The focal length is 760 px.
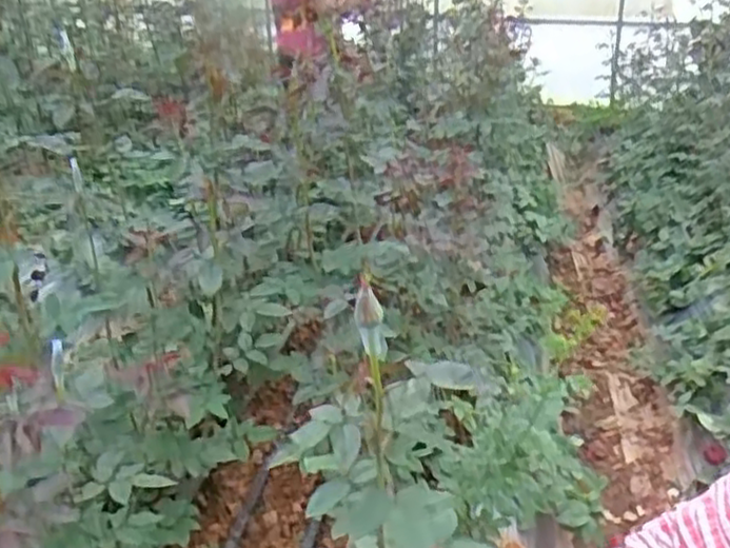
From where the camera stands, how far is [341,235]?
2.332 m

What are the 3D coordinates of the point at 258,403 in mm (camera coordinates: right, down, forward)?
(-230, 280, 1657)

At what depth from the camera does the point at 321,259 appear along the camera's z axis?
1.368 metres

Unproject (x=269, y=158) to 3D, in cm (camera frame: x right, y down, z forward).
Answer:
(-17.8, -21.5, 142.0)

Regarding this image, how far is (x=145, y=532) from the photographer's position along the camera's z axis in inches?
39.97

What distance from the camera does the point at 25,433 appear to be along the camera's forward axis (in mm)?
666

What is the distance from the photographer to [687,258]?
8.232 ft

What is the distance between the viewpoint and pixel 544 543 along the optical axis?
1520mm

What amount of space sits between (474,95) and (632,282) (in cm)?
100.7

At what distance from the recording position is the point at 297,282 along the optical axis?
4.360 feet

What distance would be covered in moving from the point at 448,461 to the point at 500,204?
1.295 metres

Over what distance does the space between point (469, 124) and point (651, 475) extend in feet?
3.569

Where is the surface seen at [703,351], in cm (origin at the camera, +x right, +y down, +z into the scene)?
(94.3, 21.6, 207.5)

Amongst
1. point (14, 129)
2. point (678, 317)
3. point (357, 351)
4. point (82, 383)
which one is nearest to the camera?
point (82, 383)

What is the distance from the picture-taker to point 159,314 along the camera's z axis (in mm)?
1201

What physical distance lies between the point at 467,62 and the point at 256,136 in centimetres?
104.6

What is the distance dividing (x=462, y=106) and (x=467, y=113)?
0.112 feet

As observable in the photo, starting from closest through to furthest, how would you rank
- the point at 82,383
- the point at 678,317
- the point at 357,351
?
the point at 82,383 < the point at 357,351 < the point at 678,317

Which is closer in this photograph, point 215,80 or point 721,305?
point 215,80

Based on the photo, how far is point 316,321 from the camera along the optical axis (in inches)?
79.93

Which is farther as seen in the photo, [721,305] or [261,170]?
[721,305]

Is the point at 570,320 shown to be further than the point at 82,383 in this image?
Yes

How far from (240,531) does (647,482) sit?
1101 millimetres
